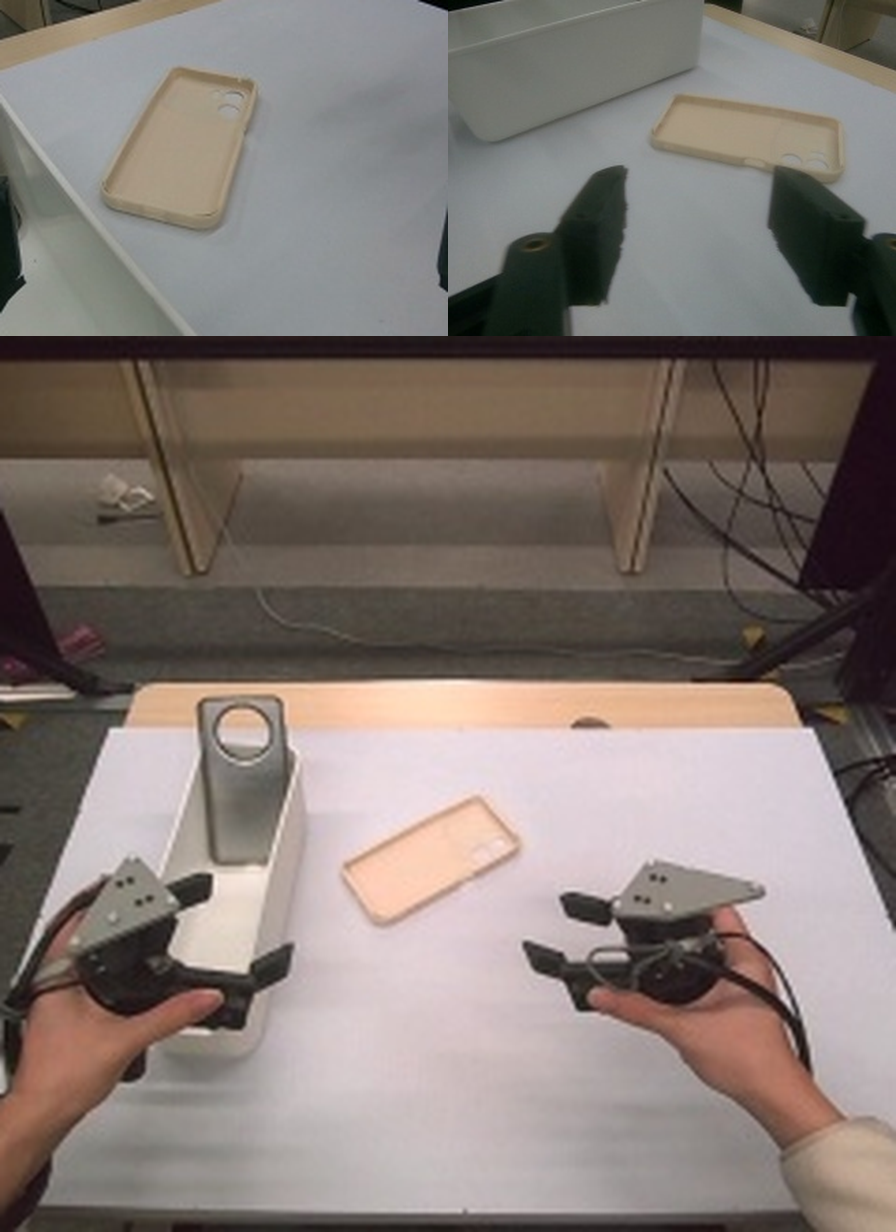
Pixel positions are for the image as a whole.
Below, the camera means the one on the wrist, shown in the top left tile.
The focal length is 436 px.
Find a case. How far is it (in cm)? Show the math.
Position in the image: (182, 147)
Opposite edges: (132, 130), (238, 159)
Apparent size = √((238 - 132)² + (159 - 130)²) = 110 px
True size ≈ 8.4 cm
Depth = focal length · true size / apparent size = 436 · 8.4 / 110 = 33.3 cm
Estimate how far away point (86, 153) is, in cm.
31.6
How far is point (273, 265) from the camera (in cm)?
25.3
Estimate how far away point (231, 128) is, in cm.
34.6
